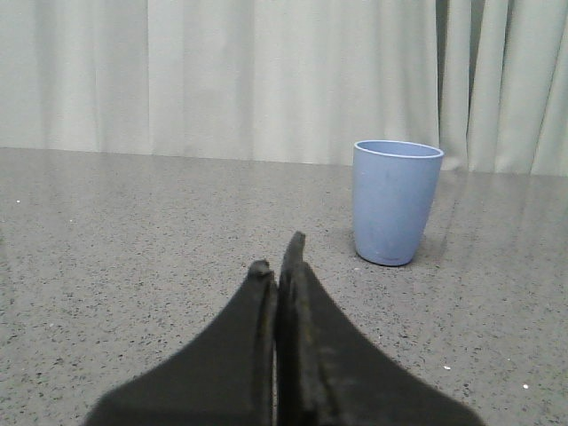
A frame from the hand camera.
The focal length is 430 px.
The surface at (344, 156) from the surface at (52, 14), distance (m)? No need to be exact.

0.55 m.

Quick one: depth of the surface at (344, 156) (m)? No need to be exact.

0.81 m.

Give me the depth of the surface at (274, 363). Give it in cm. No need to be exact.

10 cm.

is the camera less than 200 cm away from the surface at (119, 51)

Yes.

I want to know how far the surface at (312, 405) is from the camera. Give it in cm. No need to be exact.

6 cm.

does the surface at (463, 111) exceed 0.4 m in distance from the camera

Yes.

